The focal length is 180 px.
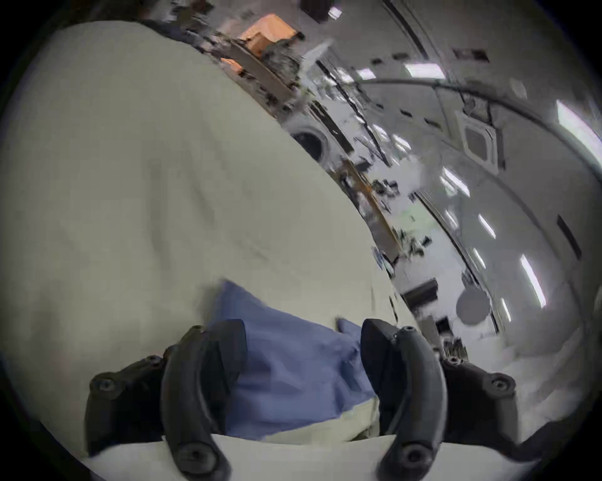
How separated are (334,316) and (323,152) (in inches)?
59.28

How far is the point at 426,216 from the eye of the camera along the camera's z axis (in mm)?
4660

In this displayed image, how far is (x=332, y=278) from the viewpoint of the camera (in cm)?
37.9

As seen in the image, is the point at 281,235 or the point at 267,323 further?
the point at 281,235

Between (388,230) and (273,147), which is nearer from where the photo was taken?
(273,147)

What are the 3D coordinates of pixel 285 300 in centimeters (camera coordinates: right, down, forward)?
(-2.1, 7.9, 22.8)

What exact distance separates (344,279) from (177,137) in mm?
452

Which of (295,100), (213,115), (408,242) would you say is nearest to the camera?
(213,115)

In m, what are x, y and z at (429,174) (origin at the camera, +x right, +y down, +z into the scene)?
(5.365, -2.789, 5.945)

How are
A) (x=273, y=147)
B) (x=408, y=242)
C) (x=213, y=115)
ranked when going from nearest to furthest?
(x=213, y=115)
(x=273, y=147)
(x=408, y=242)

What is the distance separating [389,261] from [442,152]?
17.766 ft

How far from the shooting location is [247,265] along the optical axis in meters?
0.205

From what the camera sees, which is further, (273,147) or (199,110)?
(273,147)

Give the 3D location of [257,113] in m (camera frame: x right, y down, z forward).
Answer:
(-0.177, -0.521, 0.595)

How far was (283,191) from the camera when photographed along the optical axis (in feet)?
1.291

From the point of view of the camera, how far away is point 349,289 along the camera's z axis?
0.432m

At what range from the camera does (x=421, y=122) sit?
6164mm

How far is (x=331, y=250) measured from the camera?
0.462 meters

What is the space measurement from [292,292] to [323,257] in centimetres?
16.2

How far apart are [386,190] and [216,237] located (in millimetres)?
4888

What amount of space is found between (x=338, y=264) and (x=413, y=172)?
25.082 ft

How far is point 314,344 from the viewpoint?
0.209m

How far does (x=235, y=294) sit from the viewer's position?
16.2 cm
